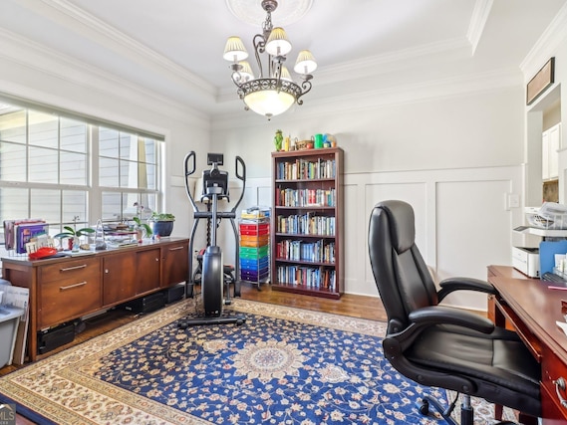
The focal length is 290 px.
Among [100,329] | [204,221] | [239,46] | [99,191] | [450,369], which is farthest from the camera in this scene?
[204,221]

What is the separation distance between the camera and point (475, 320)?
110cm

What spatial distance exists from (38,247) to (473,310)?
414 centimetres

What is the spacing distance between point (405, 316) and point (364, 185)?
257 cm

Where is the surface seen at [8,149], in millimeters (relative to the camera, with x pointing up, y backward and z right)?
(524, -2355, -2298)

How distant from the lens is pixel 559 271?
170 centimetres

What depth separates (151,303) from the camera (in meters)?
3.01

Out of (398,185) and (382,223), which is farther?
(398,185)

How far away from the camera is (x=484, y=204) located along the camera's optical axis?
318cm

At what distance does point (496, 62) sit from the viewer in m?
2.91

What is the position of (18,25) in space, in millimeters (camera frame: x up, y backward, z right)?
(1420, -2141, -2011)

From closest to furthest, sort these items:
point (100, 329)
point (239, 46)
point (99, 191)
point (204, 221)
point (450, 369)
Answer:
point (450, 369)
point (239, 46)
point (100, 329)
point (99, 191)
point (204, 221)

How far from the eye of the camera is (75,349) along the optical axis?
2.18 m

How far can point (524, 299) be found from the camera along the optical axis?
135 cm

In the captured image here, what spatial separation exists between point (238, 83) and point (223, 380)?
2.11 meters

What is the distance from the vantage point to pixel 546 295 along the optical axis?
1.41 meters

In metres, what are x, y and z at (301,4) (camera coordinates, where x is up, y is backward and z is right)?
(1.53, -2.17, 0.13)

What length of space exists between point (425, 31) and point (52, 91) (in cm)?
336

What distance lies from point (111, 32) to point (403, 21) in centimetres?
249

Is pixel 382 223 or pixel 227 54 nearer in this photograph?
pixel 382 223

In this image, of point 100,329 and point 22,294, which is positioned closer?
point 22,294

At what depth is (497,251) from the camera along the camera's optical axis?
3144mm

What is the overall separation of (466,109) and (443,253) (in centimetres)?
156
